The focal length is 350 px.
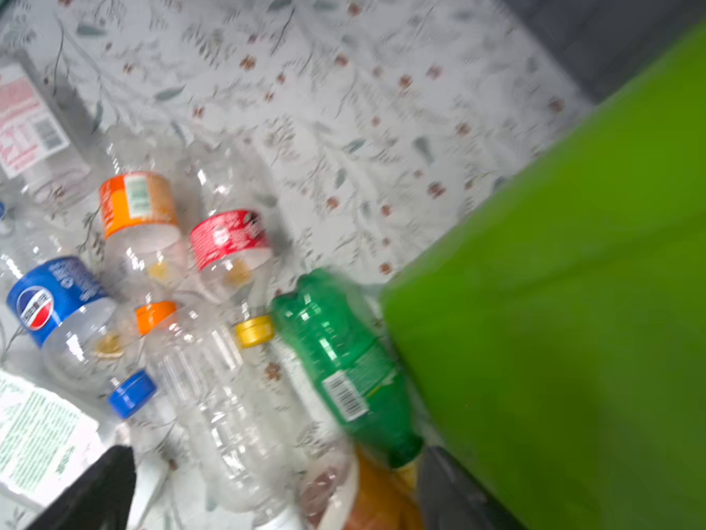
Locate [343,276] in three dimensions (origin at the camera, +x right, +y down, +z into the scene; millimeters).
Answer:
(-13, 10, 331)

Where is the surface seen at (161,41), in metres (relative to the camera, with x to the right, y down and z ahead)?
(-0.204, -0.224, 0.341)

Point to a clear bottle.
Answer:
(228, 420)

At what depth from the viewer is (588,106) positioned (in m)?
0.480

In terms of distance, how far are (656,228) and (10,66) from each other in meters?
0.418

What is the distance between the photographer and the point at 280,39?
0.385m

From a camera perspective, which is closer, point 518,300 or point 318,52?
point 518,300

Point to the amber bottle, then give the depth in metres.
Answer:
(370, 519), 0.229 metres

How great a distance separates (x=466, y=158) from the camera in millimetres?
410

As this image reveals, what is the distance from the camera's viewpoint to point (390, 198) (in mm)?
369

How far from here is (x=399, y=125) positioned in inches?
15.65

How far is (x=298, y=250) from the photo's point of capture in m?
0.325

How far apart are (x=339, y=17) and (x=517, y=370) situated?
1.311 feet

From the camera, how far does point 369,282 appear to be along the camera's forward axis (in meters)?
0.337

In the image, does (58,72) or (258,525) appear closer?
(258,525)

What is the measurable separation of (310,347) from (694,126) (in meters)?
0.206

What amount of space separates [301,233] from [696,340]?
25.6cm

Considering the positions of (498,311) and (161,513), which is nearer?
(498,311)

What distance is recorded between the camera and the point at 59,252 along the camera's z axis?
218 mm
